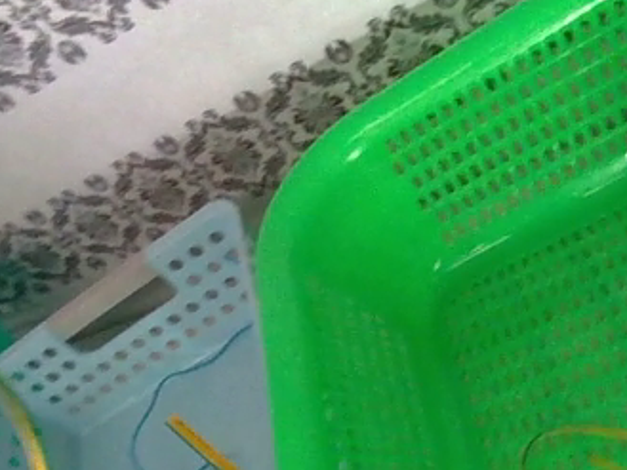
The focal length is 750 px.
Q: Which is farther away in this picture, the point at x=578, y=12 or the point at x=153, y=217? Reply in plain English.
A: The farther one is the point at x=153, y=217.
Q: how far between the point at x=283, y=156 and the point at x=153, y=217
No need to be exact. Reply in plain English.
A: Around 0.10 meters.
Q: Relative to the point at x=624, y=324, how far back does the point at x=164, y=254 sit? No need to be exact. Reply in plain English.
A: About 0.09 meters.
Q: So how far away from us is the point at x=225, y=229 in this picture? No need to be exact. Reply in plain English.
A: Looks like 0.41 meters.
